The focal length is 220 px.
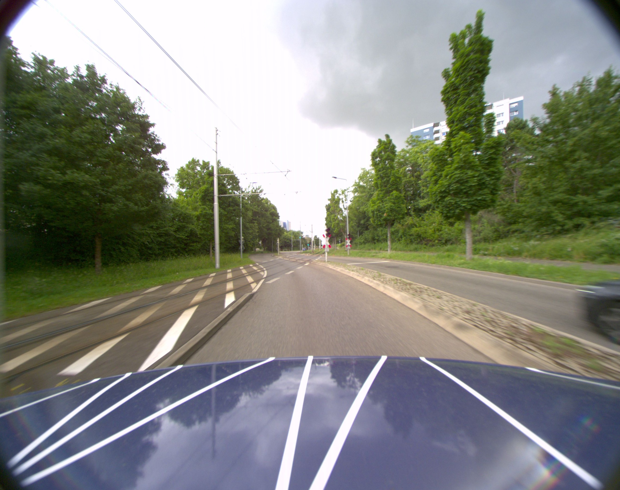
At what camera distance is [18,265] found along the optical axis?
12.4m

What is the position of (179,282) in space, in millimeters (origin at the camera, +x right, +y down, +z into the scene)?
(-6561, 1775, 10878)

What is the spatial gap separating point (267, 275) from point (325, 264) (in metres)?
5.20

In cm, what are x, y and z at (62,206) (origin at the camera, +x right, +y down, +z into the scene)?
(-1009, -166, 881)

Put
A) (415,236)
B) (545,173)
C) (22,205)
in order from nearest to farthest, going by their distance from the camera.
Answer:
(22,205), (545,173), (415,236)

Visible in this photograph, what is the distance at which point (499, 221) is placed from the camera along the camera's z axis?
58.6 ft

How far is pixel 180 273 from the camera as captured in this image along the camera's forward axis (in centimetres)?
1417

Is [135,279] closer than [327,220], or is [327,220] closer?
[135,279]

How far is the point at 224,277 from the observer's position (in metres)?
12.7

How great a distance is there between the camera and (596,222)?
11918mm

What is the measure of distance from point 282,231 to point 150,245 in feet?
176

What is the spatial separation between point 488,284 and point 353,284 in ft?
16.0

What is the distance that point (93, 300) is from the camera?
23.5ft

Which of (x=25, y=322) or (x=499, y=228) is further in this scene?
(x=499, y=228)

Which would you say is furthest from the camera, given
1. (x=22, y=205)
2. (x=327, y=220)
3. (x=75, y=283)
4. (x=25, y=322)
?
(x=327, y=220)

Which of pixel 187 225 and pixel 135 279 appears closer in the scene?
pixel 135 279

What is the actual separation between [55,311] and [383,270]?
13.6 meters

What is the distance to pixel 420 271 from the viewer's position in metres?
11.9

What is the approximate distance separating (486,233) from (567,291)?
12536mm

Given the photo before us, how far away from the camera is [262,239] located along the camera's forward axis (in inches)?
2761

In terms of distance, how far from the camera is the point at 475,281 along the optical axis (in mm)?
8516

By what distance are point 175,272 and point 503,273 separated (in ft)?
55.8

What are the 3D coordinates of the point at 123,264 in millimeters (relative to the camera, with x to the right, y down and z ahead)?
(-14475, 1289, 16763)
